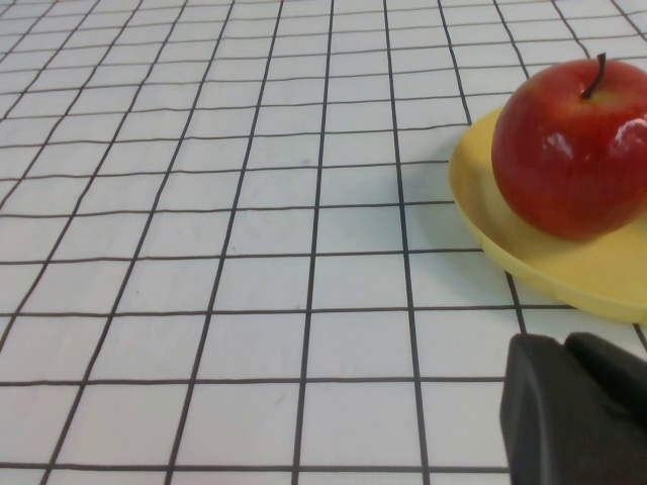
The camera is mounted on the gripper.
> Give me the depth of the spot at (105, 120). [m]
0.450 meters
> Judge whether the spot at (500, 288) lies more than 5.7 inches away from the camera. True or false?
true
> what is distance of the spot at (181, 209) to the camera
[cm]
36.2 centimeters
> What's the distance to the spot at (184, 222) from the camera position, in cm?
35.3 centimeters
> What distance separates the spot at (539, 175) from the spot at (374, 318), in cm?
9.8 centimeters
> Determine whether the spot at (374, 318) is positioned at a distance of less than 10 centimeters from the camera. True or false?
false
